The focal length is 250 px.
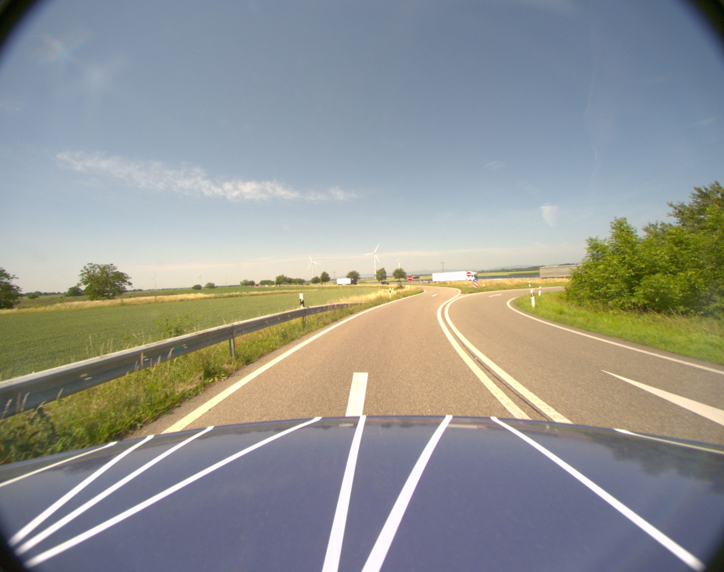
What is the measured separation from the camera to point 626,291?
38.1 feet

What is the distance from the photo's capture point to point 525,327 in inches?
380

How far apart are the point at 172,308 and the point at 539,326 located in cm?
4917

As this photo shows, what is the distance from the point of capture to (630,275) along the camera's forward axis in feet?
38.3

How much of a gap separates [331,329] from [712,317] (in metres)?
15.8

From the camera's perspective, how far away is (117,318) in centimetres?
3194

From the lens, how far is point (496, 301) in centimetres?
2177

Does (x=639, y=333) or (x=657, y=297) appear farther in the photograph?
(x=657, y=297)

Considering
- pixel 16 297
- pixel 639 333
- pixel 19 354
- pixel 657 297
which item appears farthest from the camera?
pixel 16 297

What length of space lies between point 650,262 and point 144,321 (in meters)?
41.2

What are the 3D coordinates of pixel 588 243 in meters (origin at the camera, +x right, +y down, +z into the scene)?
(11.10, -2.23, 12.55)

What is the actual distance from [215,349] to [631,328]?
12928 mm

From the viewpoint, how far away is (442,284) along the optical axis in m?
70.6

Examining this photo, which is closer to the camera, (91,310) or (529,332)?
(529,332)

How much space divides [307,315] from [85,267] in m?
94.8

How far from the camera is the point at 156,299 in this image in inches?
2222

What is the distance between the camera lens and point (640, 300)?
10.8m

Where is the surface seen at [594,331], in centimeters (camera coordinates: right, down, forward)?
(726, 135, 799)

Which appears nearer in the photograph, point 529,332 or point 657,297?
point 529,332

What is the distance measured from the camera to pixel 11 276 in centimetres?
6019

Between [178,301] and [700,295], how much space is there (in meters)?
68.9

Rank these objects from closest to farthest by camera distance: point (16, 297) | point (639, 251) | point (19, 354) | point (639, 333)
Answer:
point (639, 333) → point (639, 251) → point (19, 354) → point (16, 297)

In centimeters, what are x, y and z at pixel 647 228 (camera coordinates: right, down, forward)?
(2056, -436, 1840)
